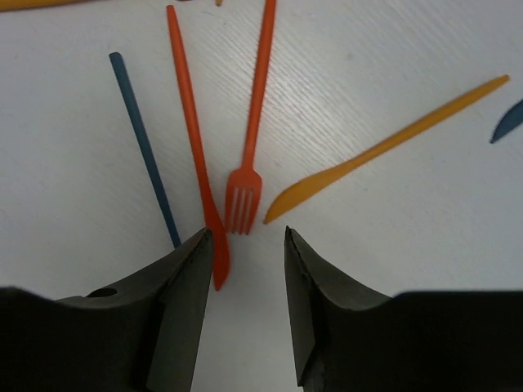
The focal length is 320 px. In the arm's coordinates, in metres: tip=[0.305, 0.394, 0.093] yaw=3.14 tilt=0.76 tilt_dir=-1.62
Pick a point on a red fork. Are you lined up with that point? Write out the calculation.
Red fork: at (243, 196)
Where the gripper would land if lowered vertically: (248, 212)
Offset right in the picture ~ -0.003 m
Offset up in the picture ~ 0.011 m
Picture right, in the arm's axes = (cos(yaw), sin(yaw)) = (cos(3.14), sin(3.14)) = (-1.000, 0.002)
Picture up, in the arm's axes = (-sin(yaw), cos(yaw)) = (-0.002, -1.000)
Move = offset right * picture right + offset up * picture up = -0.003 * (-1.000, 0.002) + 0.011 * (-0.002, -1.000) = (0.003, -0.011) m
Goal = tip + move = (0.305, 0.394) + (0.003, -0.011) = (0.308, 0.383) m
Distance to move = sqrt(0.003**2 + (-0.011)**2) = 0.011 m
Lined up (within 0.02 m)? 0.011 < 0.02, so yes
